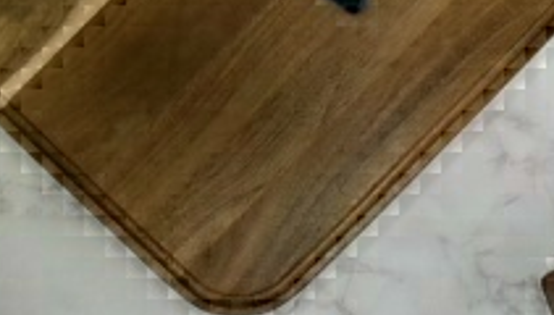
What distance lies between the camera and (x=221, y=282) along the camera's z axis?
53.9 centimetres

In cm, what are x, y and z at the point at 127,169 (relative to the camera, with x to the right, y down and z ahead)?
(-10.0, 0.8, 54.6)

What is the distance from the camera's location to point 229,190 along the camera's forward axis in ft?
1.78

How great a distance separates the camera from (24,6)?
21.82 inches

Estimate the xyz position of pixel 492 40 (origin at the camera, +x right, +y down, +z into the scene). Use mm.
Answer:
(145, -79, 546)

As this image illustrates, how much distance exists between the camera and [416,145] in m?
0.54

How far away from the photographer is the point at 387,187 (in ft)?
1.77

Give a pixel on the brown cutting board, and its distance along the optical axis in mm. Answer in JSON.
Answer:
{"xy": [274, 98], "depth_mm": 546}

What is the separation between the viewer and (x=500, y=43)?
54.6cm

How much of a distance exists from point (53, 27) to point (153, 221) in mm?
145

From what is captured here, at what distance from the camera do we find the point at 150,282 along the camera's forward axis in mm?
548

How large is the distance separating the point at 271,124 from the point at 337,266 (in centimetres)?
10.6

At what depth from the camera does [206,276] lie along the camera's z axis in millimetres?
539

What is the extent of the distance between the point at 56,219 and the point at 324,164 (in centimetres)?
18.3

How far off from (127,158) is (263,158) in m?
0.09
